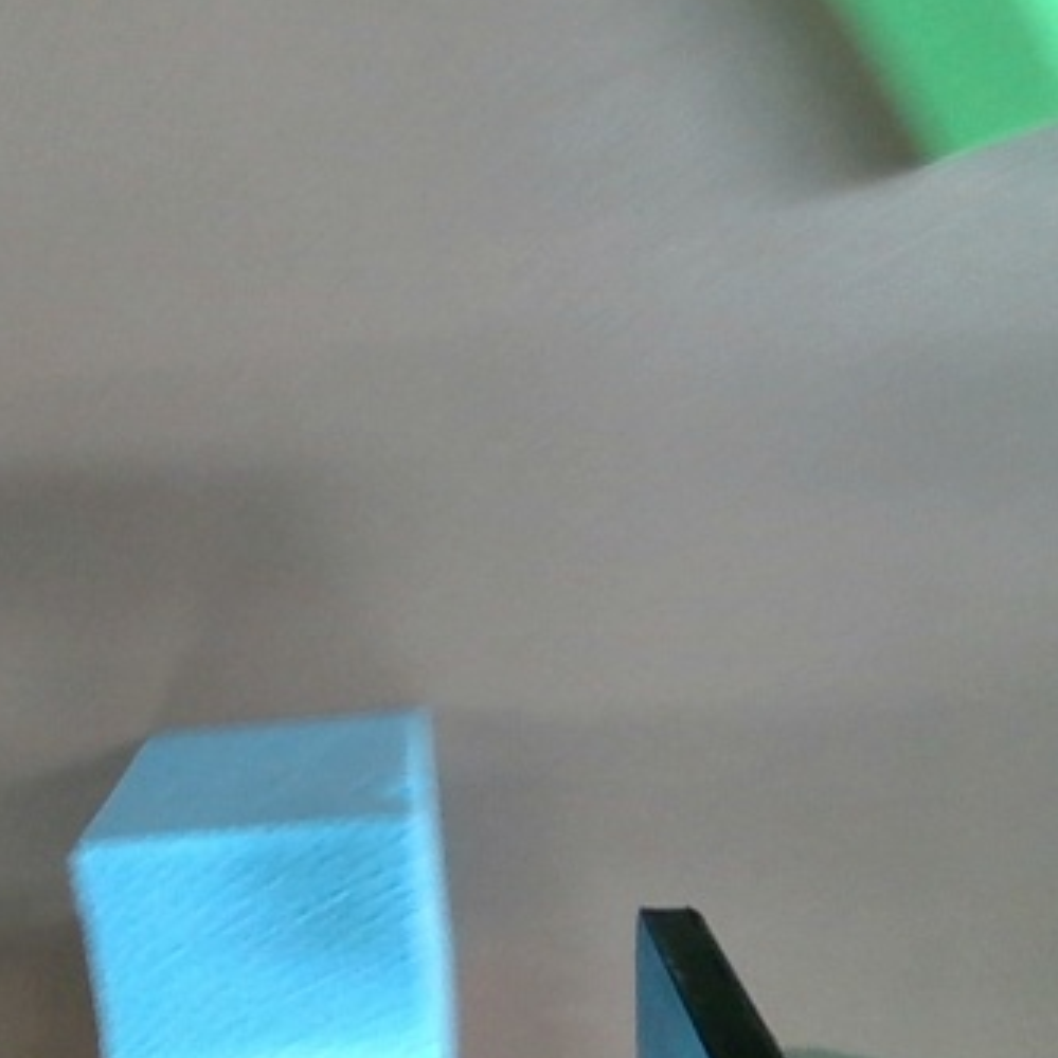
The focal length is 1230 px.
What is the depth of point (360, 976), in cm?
20.7
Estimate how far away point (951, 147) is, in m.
0.235
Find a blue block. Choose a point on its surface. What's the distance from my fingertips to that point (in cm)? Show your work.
Where the fingertips would meet: at (276, 935), depth ≈ 16.4 cm
Blue block: at (274, 976), depth ≈ 20.8 cm
Ahead = object depth − fingertip depth = 20.8 − 16.4 = 4.4 cm
Right of the fingertips ≈ -0.3 cm
Down from the fingertips ≈ 2.3 cm
Straight-line distance = √(ahead² + right² + down²) = √(4.4² + (-0.3)² + 2.3²) = 5.0 cm
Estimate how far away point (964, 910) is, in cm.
26.3
